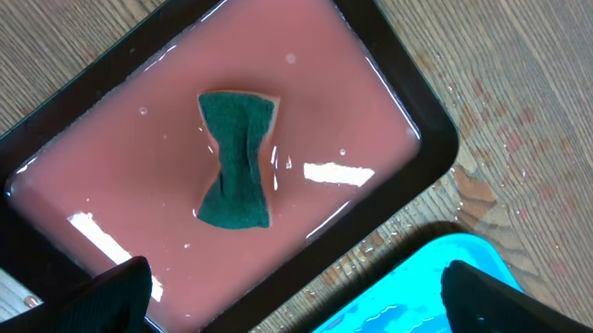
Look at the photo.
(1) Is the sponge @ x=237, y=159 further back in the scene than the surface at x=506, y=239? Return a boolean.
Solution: False
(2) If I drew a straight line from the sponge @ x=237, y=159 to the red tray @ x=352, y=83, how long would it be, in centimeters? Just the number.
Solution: 9.9
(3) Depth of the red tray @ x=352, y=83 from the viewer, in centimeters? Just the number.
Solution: 21.8
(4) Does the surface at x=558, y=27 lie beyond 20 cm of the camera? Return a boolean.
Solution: True
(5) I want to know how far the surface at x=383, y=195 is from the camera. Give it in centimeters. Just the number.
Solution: 22.3
